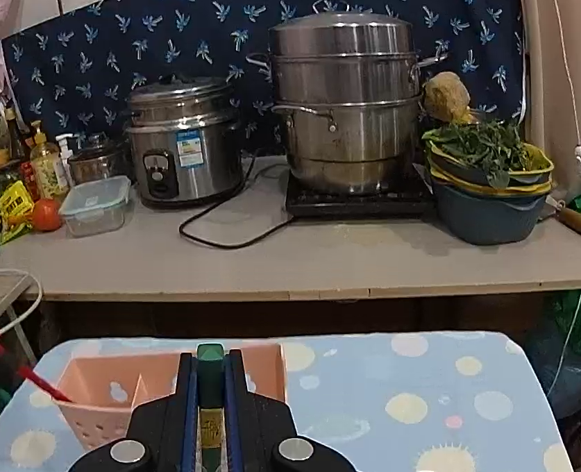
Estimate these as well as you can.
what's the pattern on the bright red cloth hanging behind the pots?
the cloth is dark blue, with a light palm-tree-like print
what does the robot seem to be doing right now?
holding a green-topped object over a pink holder
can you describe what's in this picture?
a gripper holds a green-topped object near a pink holder on a dotted tablecloth, with a rice cooker, a big steamer pot and a stack of baskets with leafy greens on the counter behind.
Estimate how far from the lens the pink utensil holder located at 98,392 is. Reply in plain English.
From the lens, the pink utensil holder located at 98,392 is about 34.6 centimeters away.
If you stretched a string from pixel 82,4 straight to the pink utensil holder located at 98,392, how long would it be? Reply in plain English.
The straight-line distance between pixel 82,4 and the pink utensil holder located at 98,392 is 117.8 centimeters.
